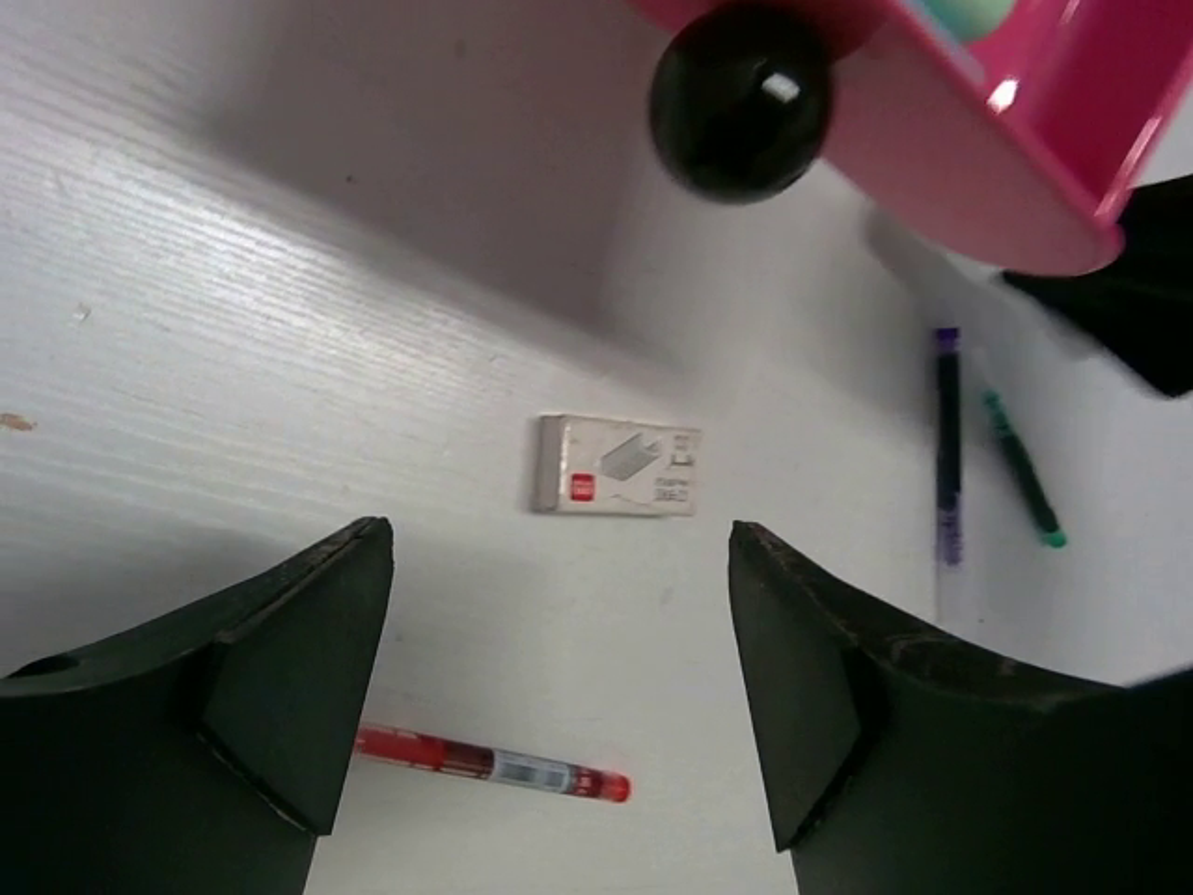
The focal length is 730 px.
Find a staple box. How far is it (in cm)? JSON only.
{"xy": [619, 465], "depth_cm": 23.4}
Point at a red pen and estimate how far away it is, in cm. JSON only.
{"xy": [493, 767], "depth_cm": 23.2}
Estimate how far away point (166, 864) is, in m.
0.07
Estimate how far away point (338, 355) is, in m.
0.20
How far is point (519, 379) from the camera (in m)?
0.23
